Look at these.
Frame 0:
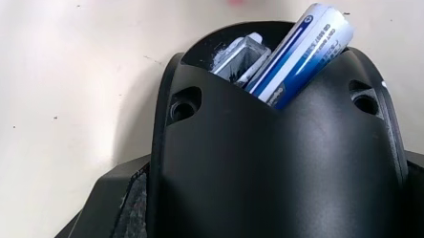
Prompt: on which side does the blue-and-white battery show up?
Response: right

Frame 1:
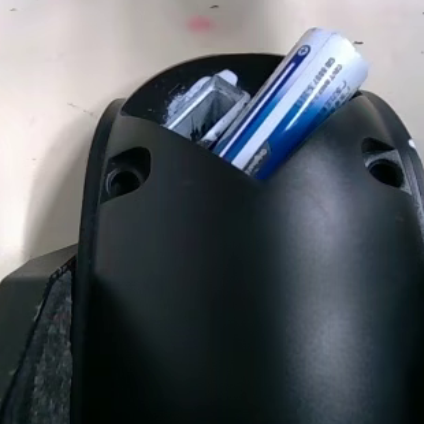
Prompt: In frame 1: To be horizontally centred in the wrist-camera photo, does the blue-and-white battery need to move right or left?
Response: left

